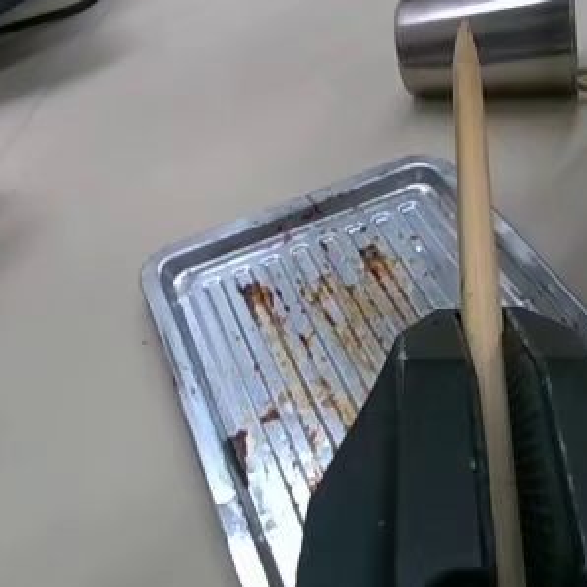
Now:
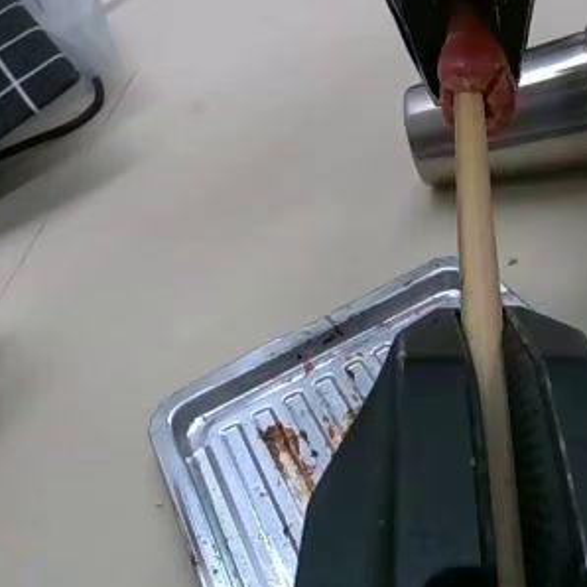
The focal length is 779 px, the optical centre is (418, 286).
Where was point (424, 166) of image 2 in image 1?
[408, 74]
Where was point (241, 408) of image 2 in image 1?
[223, 266]
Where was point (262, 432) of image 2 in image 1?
[241, 287]
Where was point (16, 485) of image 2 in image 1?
[13, 317]
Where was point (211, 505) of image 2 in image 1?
[192, 341]
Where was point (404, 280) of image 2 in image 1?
[380, 171]
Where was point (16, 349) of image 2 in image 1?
[15, 204]
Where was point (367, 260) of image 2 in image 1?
[348, 154]
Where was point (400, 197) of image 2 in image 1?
[383, 103]
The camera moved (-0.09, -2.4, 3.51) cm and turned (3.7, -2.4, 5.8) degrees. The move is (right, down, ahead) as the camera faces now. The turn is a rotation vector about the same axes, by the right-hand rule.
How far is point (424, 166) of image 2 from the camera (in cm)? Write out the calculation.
Same point in image 1: (408, 74)
Lens distortion: small
Corrected for the turn = (408, 74) rotated by (-3.7, 2.4, -5.8) degrees = (422, 128)
Shift in y = 128 - 166 = -38 px
Pixels from centre = 128 - 286 = -158 px
Depth = (focal length * move down - pixels from centre * move ahead) / shift = (779 * (-2.4) - (-158) * 3.51) / (-38) = (-1869.6 - (-554.58)) / (-38) = -1315.02 / (-38) = 34.6 cm
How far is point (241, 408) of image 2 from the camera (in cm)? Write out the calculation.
Same point in image 1: (223, 266)
Lens distortion: small
Corrected for the turn = (223, 266) rotated by (-3.7, 2.4, -5.8) degrees = (259, 334)
Shift in y = 334 - 408 = -74 px
Pixels from centre = 334 - 286 = 48 px
Depth = (focal length * move down - pixels from centre * move ahead) / shift = (779 * (-2.4) - 48 * 3.51) / (-74) = (-1869.6 - 168.48) / (-74) = -2038.08 / (-74) = 27.5 cm
